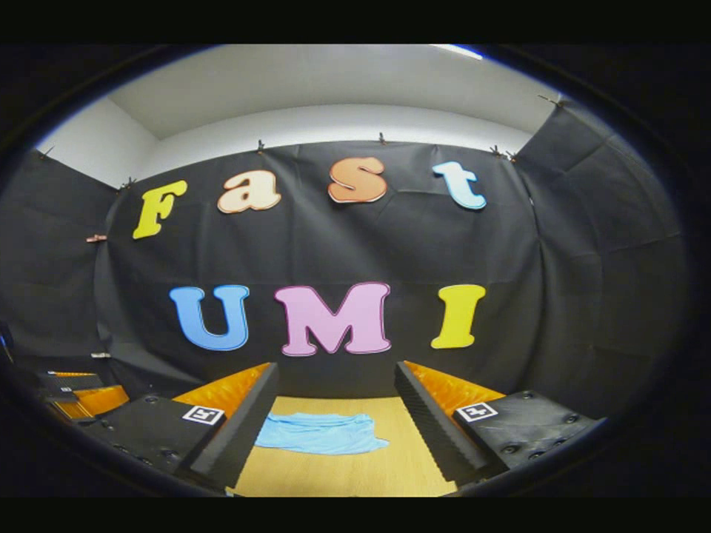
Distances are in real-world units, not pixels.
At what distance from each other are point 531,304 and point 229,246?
1.18 meters

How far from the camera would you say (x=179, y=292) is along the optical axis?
26.66 inches

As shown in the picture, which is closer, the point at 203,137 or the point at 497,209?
the point at 497,209

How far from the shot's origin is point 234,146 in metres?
1.10

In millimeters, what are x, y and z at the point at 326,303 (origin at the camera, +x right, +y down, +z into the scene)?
(-86, 127, 711)

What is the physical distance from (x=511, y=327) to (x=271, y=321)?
0.89m

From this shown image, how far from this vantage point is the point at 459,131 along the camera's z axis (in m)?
1.22

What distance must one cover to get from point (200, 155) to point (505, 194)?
1675 mm

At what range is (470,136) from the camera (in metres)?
1.21

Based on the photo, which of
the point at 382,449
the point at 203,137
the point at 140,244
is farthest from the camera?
the point at 203,137

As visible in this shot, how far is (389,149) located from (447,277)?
0.56 m

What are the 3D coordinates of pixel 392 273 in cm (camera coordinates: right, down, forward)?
(11.7, 2.5, 73.3)

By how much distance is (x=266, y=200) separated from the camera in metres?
0.74

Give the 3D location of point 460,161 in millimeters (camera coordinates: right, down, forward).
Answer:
(430, -478, 800)

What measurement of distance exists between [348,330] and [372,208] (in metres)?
0.44

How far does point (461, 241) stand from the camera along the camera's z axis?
751mm

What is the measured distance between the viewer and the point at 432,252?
73.0 centimetres

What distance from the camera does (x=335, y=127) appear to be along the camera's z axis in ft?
3.90

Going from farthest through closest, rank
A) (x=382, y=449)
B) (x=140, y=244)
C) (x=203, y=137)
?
1. (x=203, y=137)
2. (x=140, y=244)
3. (x=382, y=449)

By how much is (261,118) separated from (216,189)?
834mm

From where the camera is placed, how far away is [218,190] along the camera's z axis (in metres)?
0.73

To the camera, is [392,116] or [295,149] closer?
[295,149]

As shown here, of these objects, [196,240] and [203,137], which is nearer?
[196,240]
